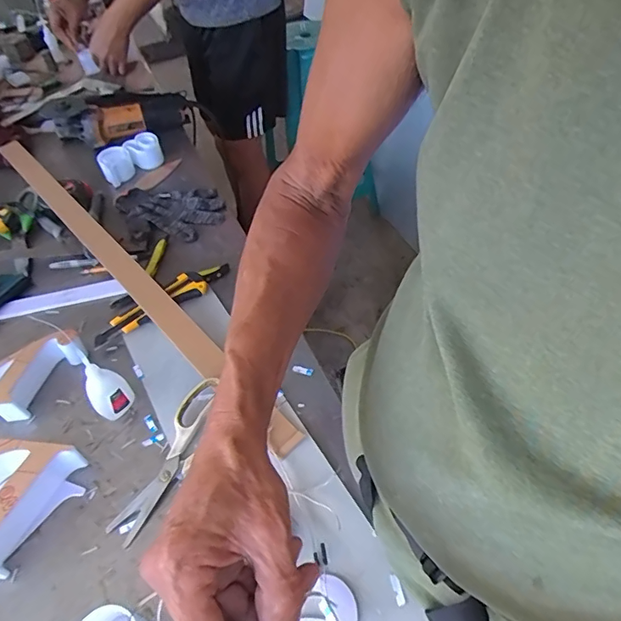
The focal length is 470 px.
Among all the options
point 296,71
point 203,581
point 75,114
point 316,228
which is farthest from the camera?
point 296,71

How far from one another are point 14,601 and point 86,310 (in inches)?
14.58

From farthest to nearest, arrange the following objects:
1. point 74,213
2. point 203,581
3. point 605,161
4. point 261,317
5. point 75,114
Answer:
point 75,114 → point 74,213 → point 261,317 → point 203,581 → point 605,161

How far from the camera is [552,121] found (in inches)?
7.48

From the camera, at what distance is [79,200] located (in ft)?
2.709

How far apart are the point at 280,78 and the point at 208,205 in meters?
0.730

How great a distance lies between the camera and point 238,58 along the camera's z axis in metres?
1.211

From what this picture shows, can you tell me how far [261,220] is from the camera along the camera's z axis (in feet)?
1.292

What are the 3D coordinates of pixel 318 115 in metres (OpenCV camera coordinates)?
(0.006, -0.138, 0.335)

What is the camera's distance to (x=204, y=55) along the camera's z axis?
1263 mm

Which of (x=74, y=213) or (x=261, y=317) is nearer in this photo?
(x=261, y=317)

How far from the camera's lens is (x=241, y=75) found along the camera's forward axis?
4.033 ft

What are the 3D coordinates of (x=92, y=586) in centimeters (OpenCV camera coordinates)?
(-20.5, 26.0, 44.5)

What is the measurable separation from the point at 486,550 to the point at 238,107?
1.246 meters

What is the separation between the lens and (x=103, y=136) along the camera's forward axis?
99.8cm

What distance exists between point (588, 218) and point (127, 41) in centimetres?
137.6

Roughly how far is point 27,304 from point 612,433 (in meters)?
0.729

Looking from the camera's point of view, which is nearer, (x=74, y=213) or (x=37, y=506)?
(x=37, y=506)

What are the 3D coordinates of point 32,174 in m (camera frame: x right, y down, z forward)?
(-0.525, -0.257, 0.892)

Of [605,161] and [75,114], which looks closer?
[605,161]

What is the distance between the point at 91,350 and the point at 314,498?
14.07 inches

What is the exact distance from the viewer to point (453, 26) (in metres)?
0.224

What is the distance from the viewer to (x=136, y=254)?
0.751m
